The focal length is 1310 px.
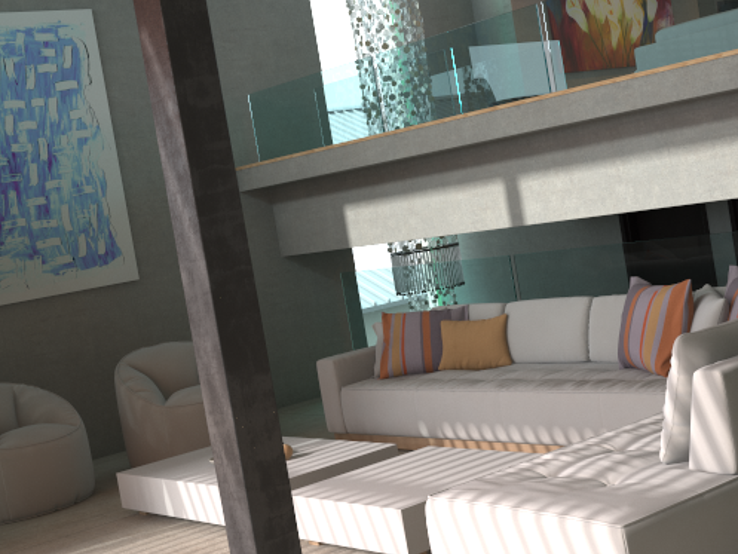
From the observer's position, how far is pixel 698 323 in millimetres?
6452

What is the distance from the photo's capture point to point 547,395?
6800mm

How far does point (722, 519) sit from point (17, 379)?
6213 millimetres

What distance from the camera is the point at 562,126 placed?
7.99 metres

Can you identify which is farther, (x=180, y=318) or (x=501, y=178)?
(x=180, y=318)

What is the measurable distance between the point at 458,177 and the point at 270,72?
2.59 metres

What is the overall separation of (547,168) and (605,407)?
85.9 inches

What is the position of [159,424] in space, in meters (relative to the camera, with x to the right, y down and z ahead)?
(-1.34, 0.94, 8.48)

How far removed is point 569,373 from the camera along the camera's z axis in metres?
7.14

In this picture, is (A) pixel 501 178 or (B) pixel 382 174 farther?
(B) pixel 382 174

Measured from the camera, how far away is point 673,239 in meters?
8.14

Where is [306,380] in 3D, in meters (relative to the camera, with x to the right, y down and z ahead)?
(-0.51, 0.85, 10.84)

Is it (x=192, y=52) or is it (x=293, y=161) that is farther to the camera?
(x=293, y=161)

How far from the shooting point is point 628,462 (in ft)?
15.8

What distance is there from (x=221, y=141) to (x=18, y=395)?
5.93 metres

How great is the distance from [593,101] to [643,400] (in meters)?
1.97

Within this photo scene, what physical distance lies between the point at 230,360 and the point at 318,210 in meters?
7.25

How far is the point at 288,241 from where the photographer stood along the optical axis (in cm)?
1064

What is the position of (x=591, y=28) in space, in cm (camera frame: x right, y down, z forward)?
(130, -145, 761)

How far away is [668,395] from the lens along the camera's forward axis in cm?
467

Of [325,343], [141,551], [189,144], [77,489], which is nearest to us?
[189,144]

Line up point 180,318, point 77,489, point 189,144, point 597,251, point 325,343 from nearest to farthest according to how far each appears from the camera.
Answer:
point 189,144 → point 77,489 → point 597,251 → point 180,318 → point 325,343

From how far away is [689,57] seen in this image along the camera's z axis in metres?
7.08
